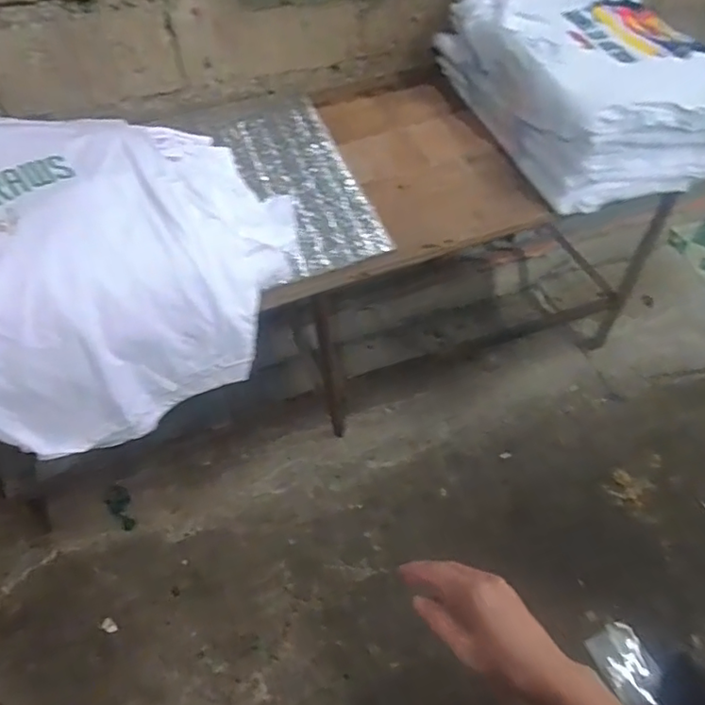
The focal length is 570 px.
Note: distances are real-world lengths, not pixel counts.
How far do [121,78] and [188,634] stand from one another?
1.250 metres

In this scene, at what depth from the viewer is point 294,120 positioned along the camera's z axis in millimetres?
1293

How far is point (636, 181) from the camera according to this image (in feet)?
3.609

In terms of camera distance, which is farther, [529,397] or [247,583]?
[529,397]

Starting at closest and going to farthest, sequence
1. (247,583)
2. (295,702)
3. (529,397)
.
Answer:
(295,702) → (247,583) → (529,397)

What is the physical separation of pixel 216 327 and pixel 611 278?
1.296 m

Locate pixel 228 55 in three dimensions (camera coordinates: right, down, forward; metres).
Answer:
(-0.282, -0.672, 1.289)

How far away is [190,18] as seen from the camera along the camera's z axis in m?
1.220

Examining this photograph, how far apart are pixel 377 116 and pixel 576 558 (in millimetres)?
1122

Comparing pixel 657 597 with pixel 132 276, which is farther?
pixel 657 597

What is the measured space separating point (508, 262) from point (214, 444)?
1.079m

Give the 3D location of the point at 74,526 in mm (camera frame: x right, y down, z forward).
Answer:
(-712, 443, 1419)

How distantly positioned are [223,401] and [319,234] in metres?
0.578

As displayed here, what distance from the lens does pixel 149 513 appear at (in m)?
1.416

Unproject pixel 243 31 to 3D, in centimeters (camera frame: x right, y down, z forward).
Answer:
(-24.4, -70.9, 126.3)

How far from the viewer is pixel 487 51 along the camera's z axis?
1205 millimetres

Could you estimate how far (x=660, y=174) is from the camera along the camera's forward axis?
43.72 inches

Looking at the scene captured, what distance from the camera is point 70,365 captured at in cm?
91.2

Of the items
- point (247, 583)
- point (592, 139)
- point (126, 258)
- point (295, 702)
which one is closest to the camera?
point (126, 258)

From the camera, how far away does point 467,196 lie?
46.24 inches

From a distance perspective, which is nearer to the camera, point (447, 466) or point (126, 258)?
point (126, 258)

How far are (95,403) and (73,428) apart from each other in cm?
7.4

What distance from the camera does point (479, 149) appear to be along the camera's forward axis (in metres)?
1.225
